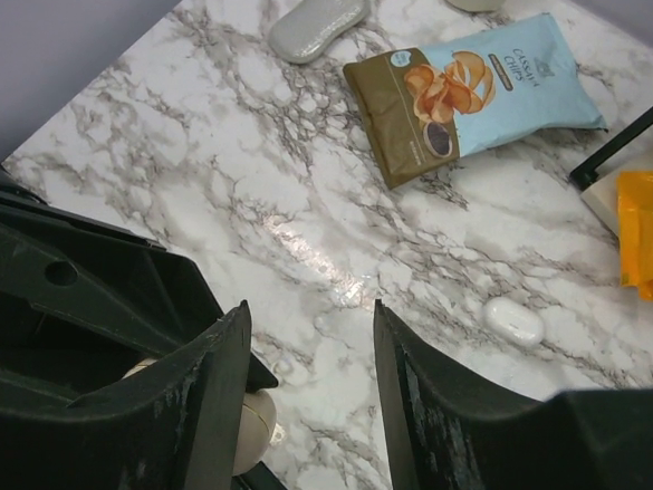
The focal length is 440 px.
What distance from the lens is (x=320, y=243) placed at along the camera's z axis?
0.546 metres

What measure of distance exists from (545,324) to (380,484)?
0.253m

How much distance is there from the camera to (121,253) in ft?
0.583

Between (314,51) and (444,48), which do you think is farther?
(314,51)

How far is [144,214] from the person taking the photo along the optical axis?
23.20 inches

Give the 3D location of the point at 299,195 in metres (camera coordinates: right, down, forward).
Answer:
(-0.034, -0.063, 0.568)

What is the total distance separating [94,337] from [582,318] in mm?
487

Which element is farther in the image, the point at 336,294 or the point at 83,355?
the point at 336,294

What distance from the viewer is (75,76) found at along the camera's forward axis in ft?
2.218

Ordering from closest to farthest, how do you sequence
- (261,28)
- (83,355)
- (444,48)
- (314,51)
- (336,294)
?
(83,355) → (336,294) → (444,48) → (314,51) → (261,28)

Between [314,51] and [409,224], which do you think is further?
[314,51]

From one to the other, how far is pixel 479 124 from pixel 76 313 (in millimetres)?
479

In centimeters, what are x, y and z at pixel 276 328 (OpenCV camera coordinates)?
(-6.0, 10.0, 52.1)

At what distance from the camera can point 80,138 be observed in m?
0.640

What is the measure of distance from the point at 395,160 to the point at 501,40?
21.2 cm

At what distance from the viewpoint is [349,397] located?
19.17 inches

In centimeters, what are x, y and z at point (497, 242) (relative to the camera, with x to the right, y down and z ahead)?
(20.3, -0.3, 51.8)

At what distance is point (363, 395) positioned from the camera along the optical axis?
486 millimetres

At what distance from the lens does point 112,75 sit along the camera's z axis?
0.668 metres

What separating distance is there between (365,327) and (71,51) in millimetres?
588

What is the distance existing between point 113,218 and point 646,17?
29.26 inches

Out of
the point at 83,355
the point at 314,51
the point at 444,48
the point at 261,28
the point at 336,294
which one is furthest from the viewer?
the point at 261,28

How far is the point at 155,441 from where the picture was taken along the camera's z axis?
0.067 m
